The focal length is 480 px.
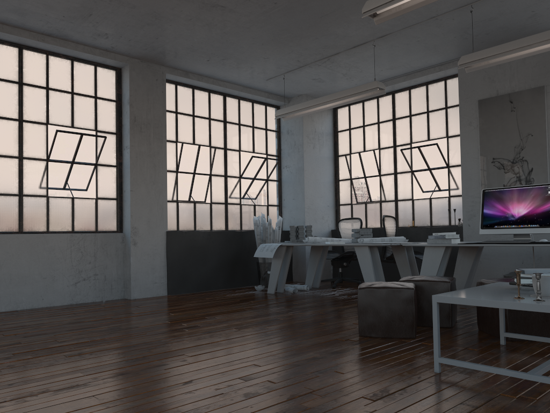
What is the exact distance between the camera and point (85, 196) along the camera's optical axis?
1673 centimetres

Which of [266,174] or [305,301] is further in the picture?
[266,174]

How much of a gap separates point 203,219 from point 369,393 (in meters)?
5.39

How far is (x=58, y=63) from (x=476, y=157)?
568 centimetres

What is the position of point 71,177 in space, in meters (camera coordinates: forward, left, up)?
(6.29, 2.68, 0.55)

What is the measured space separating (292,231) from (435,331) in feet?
13.9

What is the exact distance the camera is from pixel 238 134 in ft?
26.4

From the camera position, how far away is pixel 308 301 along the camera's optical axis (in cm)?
582

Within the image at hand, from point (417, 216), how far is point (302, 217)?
190 cm

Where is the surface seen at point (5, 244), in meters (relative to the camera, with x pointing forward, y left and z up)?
(5.50, 3.12, -0.28)

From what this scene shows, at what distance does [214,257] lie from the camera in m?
7.27

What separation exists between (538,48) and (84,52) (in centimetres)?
520

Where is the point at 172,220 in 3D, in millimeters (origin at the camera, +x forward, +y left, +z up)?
(7108, 1527, -14)

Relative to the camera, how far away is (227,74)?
720cm

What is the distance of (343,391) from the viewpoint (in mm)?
2458

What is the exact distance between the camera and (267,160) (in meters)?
8.08

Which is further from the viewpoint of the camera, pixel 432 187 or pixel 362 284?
pixel 432 187

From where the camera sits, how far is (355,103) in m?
8.48

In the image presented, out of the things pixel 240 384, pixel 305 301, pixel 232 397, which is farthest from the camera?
pixel 305 301

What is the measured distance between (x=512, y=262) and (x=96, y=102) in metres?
5.89

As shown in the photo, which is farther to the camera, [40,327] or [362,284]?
[40,327]

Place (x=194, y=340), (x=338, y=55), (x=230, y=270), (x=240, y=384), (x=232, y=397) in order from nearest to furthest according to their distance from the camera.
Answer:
(x=232, y=397), (x=240, y=384), (x=194, y=340), (x=338, y=55), (x=230, y=270)

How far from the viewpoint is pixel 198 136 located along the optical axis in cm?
748
